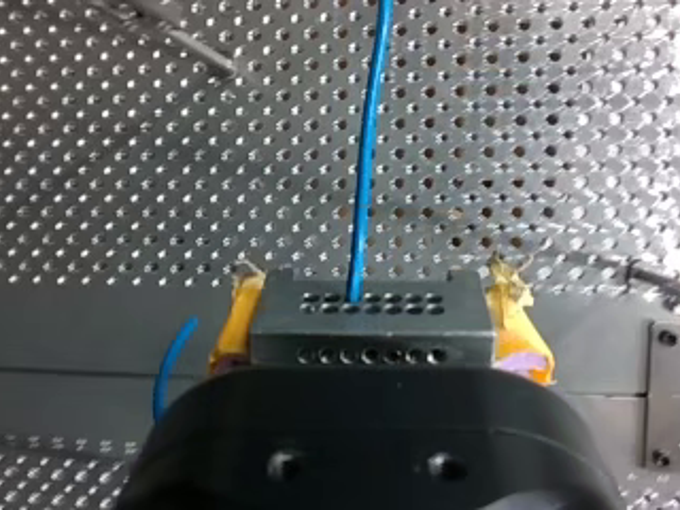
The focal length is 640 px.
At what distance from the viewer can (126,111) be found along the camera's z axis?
1.635 ft

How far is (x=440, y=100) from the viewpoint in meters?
0.446

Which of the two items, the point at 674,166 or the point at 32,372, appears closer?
the point at 674,166

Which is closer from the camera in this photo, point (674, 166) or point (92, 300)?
point (674, 166)

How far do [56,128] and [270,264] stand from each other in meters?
0.199

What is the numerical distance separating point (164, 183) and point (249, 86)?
0.323 ft

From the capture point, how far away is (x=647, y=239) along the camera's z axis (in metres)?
0.422

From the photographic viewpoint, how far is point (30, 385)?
20.92 inches

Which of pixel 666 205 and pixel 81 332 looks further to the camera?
pixel 81 332

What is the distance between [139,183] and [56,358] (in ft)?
0.516

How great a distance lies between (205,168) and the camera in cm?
48.8

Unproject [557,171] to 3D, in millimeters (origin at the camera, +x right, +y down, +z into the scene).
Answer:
(149, -57, 432)

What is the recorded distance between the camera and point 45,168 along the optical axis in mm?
516

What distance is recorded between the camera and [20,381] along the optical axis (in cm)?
53.3

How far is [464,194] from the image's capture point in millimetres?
447

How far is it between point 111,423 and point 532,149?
1.261 ft

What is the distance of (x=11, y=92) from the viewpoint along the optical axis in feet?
1.698

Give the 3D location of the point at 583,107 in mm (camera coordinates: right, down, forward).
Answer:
(163, -99, 425)

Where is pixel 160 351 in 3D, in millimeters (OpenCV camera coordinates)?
(-140, 75, 506)

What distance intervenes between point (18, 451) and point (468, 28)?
1.583 ft

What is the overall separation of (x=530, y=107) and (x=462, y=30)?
72 mm
